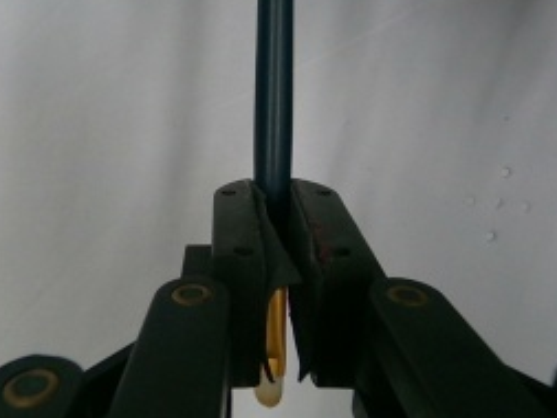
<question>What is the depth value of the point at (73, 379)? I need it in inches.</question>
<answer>2 in</answer>
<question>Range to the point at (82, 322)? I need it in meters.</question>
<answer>0.17 m</answer>
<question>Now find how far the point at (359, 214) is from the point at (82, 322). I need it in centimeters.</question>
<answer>11 cm</answer>
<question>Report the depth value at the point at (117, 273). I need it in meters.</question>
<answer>0.16 m</answer>
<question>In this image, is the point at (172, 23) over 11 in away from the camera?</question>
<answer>No</answer>
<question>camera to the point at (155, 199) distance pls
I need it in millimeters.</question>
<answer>160 mm</answer>
